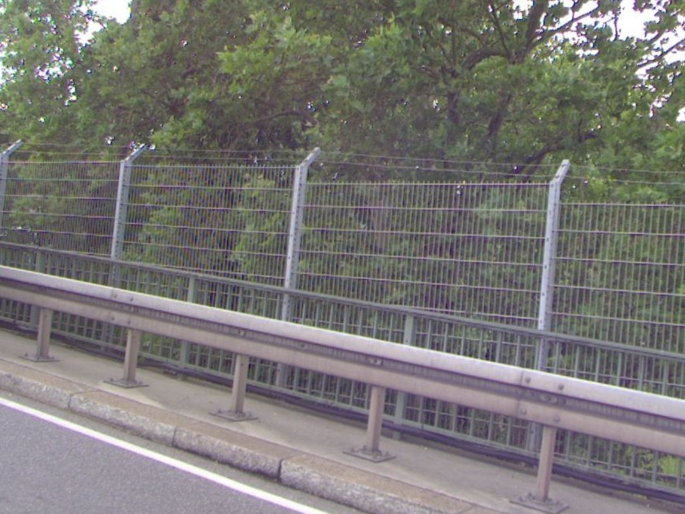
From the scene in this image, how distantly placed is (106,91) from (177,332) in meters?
7.19

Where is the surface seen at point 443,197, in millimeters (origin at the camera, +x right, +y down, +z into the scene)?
(1230, -680, 9397)

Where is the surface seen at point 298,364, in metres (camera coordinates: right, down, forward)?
(-0.31, 0.76, 5.91)

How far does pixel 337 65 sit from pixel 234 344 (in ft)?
10.6

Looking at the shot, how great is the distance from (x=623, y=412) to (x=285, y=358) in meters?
2.54

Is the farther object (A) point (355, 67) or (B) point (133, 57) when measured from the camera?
(B) point (133, 57)

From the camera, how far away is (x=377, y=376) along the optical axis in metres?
5.49

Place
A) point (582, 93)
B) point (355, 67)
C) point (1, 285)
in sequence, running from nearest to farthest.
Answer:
point (582, 93) → point (355, 67) → point (1, 285)

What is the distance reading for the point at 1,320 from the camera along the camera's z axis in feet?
31.5

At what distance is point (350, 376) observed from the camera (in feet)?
18.5

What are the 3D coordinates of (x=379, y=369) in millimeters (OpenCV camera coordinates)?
(266, 758, 5495)

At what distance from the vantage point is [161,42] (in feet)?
41.1

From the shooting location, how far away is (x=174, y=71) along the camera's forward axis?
1242 cm

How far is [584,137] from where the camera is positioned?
8.81 m

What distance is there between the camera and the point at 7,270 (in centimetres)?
968

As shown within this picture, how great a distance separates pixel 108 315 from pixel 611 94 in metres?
4.86

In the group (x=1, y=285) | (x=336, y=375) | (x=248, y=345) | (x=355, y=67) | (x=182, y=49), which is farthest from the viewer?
(x=182, y=49)

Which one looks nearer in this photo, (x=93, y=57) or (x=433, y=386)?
(x=433, y=386)

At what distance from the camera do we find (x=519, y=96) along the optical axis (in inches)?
299

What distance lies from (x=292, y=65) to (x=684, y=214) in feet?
12.7

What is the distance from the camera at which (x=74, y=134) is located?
14.1 metres

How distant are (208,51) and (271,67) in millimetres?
3322

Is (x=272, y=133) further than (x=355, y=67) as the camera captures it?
Yes
